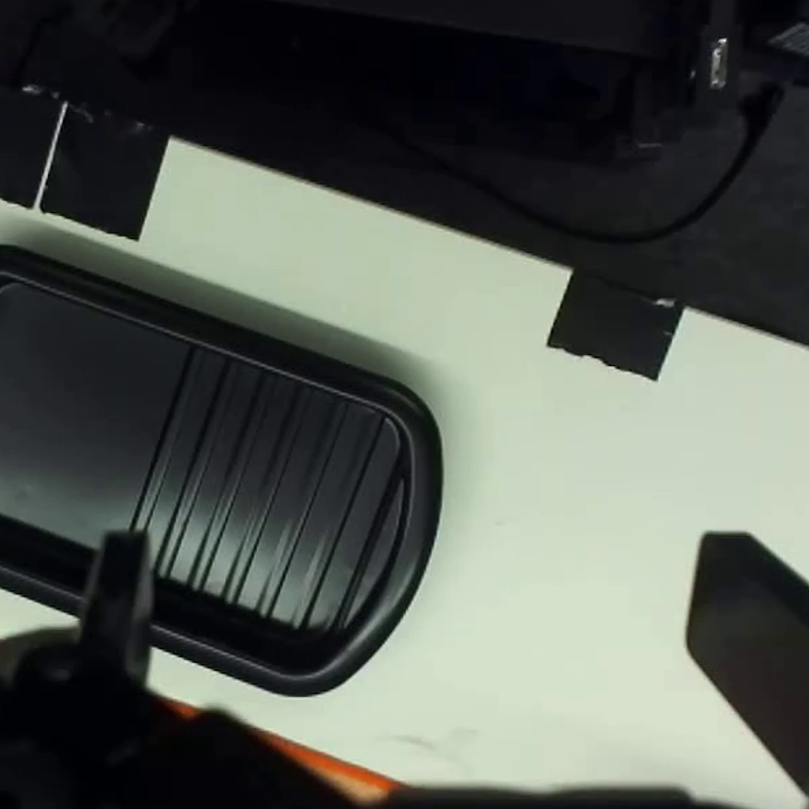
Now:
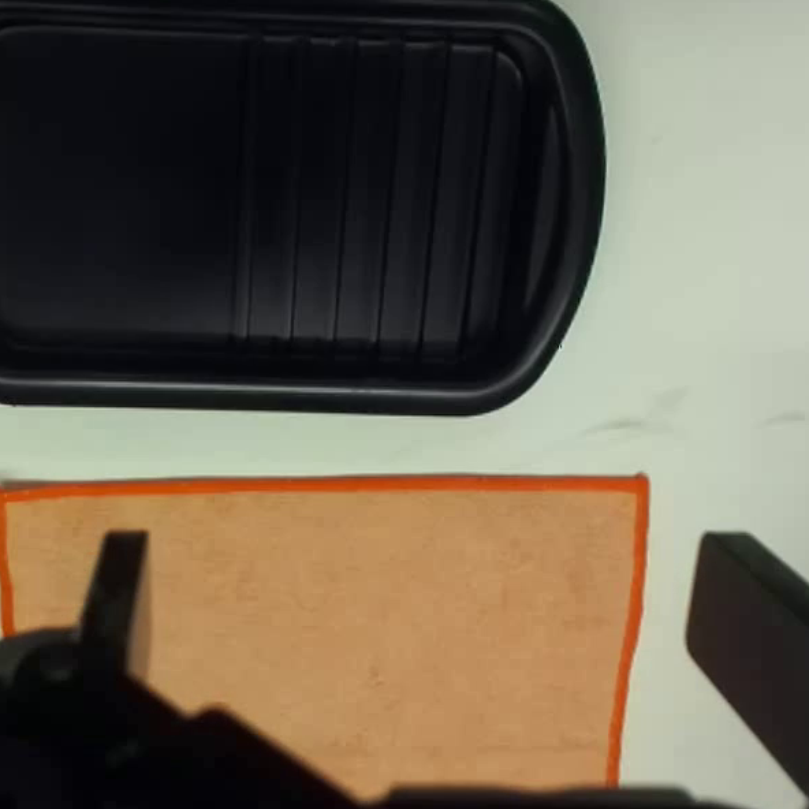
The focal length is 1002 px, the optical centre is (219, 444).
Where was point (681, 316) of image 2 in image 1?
[489, 670]
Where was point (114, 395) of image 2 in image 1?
[6, 580]
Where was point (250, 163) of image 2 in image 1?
[170, 437]
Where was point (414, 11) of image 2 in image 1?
[316, 373]
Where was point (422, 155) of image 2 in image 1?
[305, 475]
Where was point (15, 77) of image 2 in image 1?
[14, 320]
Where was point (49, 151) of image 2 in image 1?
[23, 380]
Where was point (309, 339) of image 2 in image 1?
[179, 585]
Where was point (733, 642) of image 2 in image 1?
on the gripper
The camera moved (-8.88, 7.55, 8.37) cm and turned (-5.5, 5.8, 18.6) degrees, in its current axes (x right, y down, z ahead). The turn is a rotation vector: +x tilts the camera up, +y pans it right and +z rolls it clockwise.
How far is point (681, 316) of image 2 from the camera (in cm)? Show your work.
In image 1: (489, 670)
Lens distortion: small
Corrected for the turn = (489, 670) rotated by (5.5, -5.8, -18.6) degrees = (422, 490)
Shift in x = 422 − 681 = -259 px
Pixels from centre = 422 − 219 = 203 px
Depth = (focal length × move right − pixels from centre × move ahead) / shift = (1002 × (-8.88) − 203 × 8.37) / (-259) = (-8897.76 − 1699.11) / (-259) = -10596.87 / (-259) = 40.9 cm
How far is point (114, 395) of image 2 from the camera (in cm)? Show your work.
In image 1: (6, 580)
Lens distortion: small
Corrected for the turn = (6, 580) rotated by (5.5, -5.8, -18.6) degrees = (-57, 565)
Shift in x = -57 − 114 = -171 px
Pixels from centre = -57 − 219 = -276 px
Depth = (focal length × move right − pixels from centre × move ahead) / shift = (1002 × (-8.88) − (-276) × 8.37) / (-171) = (-8897.76 − (-2310.12)) / (-171) = -6587.64 / (-171) = 38.5 cm
